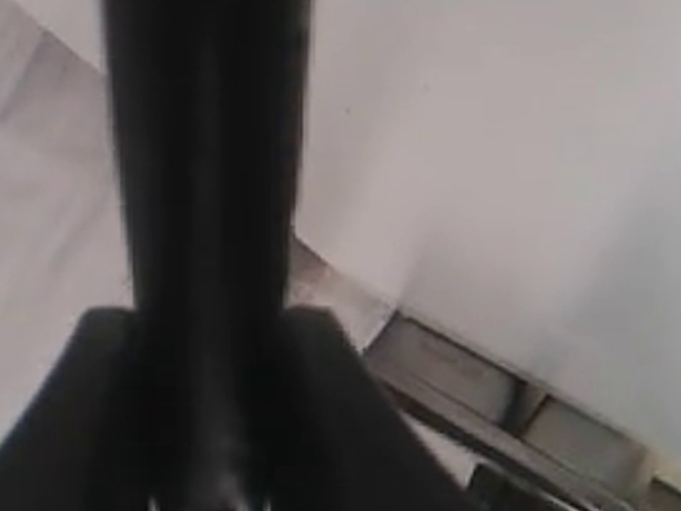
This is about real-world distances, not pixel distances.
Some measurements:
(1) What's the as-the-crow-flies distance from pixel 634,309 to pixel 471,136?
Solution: 123 millimeters
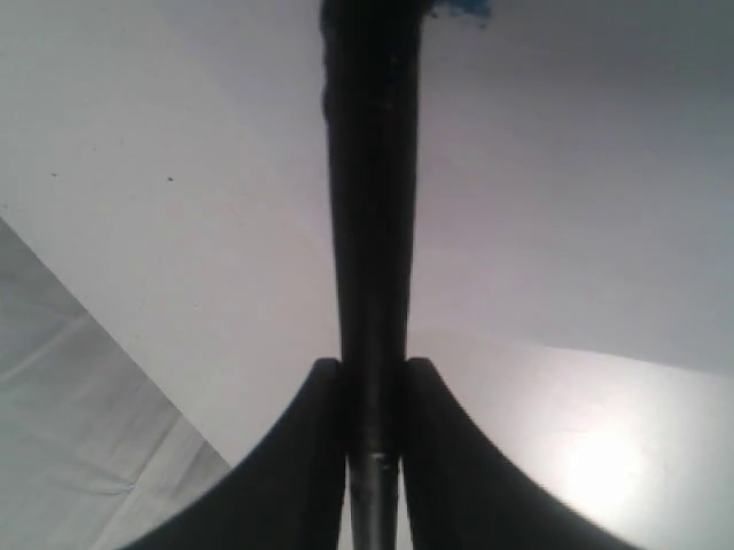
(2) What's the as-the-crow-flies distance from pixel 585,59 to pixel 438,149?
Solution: 34 millimeters
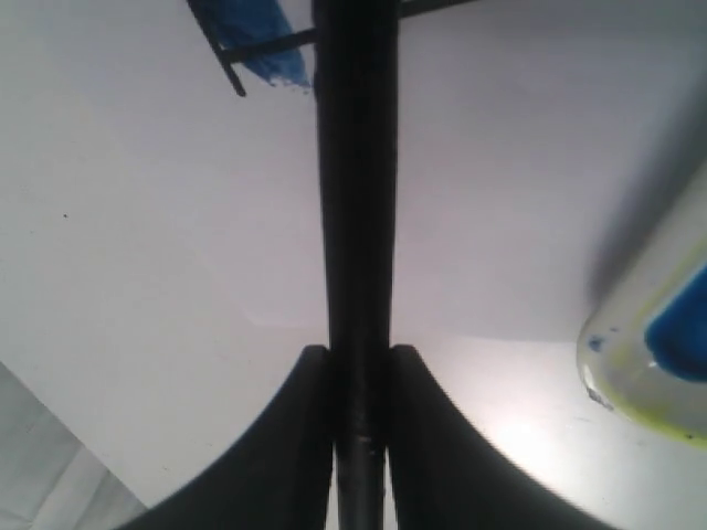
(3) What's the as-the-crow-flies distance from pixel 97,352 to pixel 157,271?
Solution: 112 millimeters
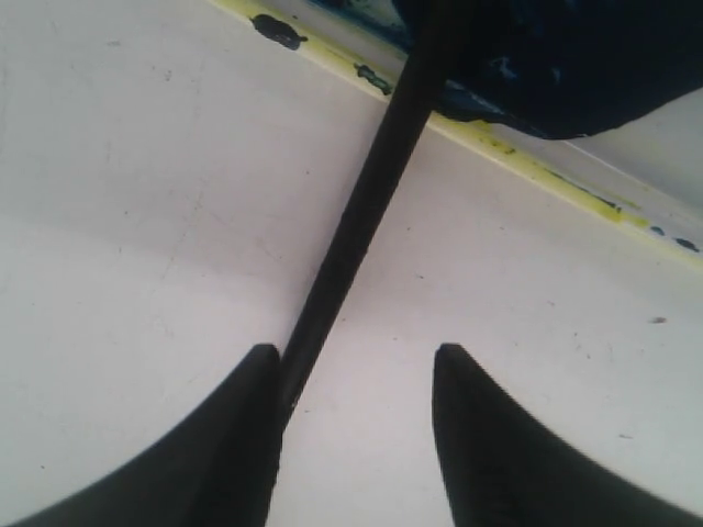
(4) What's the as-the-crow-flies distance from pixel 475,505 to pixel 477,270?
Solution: 101 millimeters
